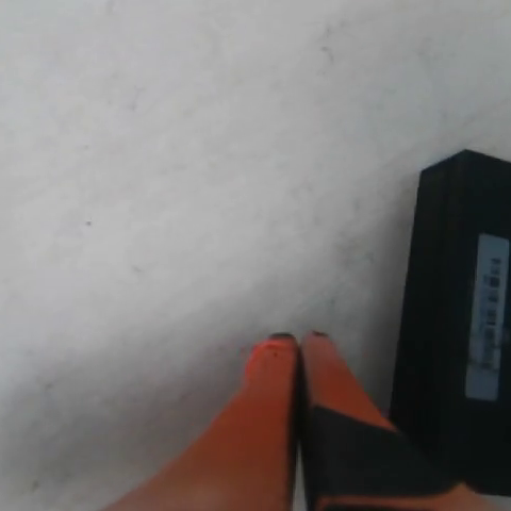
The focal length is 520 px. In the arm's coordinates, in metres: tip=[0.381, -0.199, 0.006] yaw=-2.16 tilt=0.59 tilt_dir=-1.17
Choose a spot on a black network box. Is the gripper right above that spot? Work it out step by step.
Black network box: at (508, 388)
Where the gripper would land: (278, 362)
Error right in the image ≈ 0.048 m
Error up in the image ≈ -0.004 m
Image right, in the arm's axes = (cos(yaw), sin(yaw)) = (cos(-2.16), sin(-2.16)) = (-0.556, -0.831)
Image up, in the arm's axes = (-sin(yaw), cos(yaw)) = (0.831, -0.556)
Move = error right × image right + error up × image up = 0.048 × (-0.556, -0.831) + (-0.004) × (0.831, -0.556) = (-0.030, -0.038) m
New position = tip + move = (0.381, -0.199) + (-0.030, -0.038) = (0.351, -0.237) m
Length of the move = √((-0.030)² + (-0.038)²) = 0.048 m
Lined up (within 0.02 m)? 0.048 ≥ 0.02, so no
